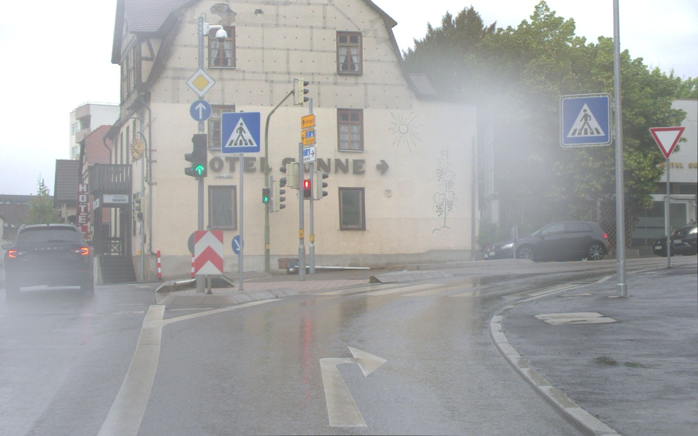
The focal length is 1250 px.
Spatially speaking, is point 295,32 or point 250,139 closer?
point 250,139

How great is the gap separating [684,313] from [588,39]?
40.3 meters

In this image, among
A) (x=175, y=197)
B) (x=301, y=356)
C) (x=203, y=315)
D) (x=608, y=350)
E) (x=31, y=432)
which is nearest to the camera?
(x=31, y=432)

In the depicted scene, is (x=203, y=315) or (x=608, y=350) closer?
(x=608, y=350)

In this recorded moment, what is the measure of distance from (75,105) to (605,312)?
10.3 m

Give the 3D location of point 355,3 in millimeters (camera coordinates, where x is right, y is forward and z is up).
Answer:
(351, 48473, 8123)

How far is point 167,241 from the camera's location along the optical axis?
1812 inches

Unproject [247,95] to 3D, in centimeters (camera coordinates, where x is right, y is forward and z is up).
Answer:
(-374, 4711, 445)

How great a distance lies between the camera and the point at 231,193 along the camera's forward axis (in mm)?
46818

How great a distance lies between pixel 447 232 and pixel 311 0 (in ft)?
34.3

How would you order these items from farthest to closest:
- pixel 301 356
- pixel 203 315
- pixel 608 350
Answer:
pixel 301 356 → pixel 203 315 → pixel 608 350

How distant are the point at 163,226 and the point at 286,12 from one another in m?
9.42

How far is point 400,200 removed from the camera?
48575 millimetres

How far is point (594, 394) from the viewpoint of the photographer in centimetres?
997

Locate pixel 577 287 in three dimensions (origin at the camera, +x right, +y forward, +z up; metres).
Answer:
(4.40, 23.78, -1.40)

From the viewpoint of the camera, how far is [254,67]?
47.3 meters

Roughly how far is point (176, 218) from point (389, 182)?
8.45 metres

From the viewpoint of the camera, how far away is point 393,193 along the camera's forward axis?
48.5 meters

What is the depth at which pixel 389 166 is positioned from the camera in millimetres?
48447

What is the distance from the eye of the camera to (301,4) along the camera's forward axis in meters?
47.9

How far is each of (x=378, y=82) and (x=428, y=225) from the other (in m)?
5.90

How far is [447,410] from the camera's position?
30.8ft

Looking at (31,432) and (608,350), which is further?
(608,350)
